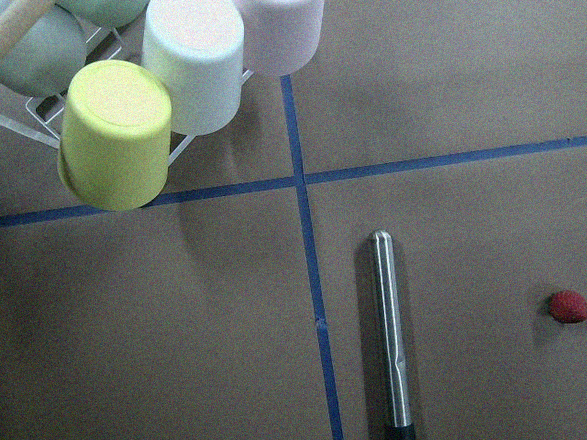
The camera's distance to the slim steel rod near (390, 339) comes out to 37.7 centimetres.
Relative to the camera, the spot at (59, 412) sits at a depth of 38.2 centimetres.
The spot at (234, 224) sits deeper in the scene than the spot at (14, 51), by 11.2 centimetres.
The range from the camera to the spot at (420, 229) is 40.2 centimetres.
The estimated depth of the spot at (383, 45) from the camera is 40.9 centimetres.
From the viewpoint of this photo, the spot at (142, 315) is 38.9 centimetres away.
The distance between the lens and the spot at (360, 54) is 40.8 centimetres.
